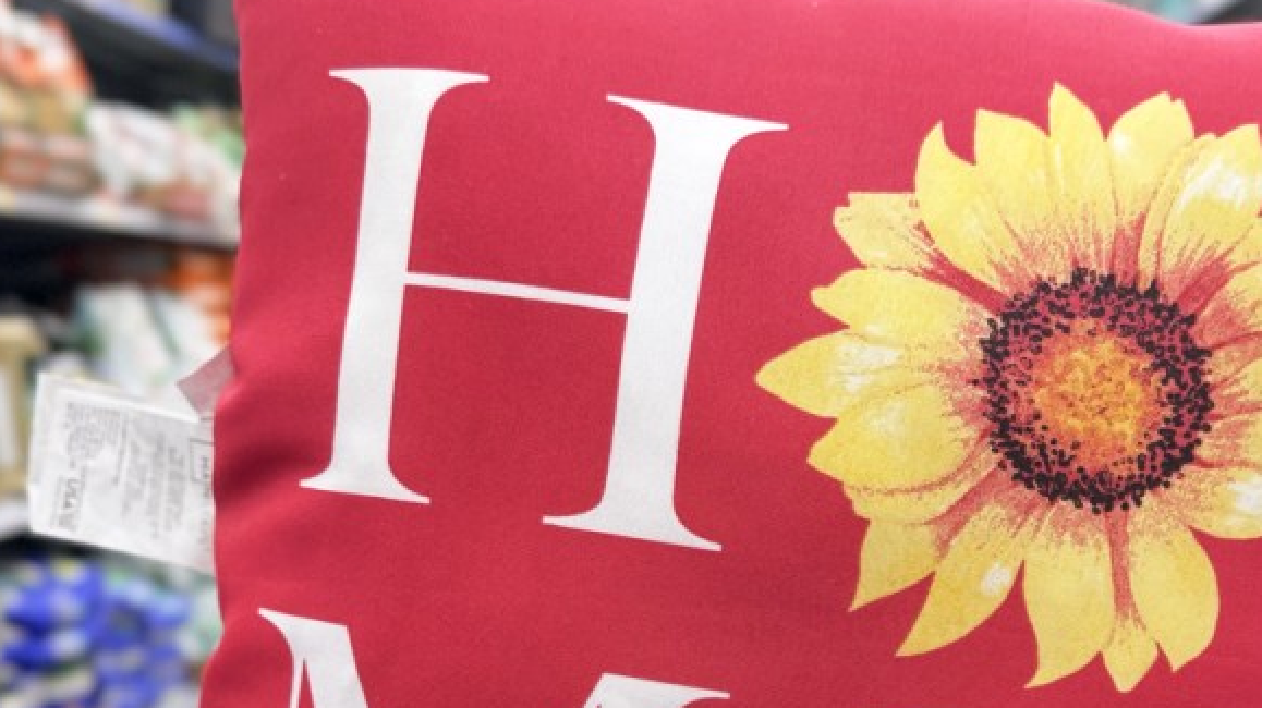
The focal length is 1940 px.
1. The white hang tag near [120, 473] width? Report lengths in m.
0.057 m
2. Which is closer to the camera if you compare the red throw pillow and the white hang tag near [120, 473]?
the red throw pillow
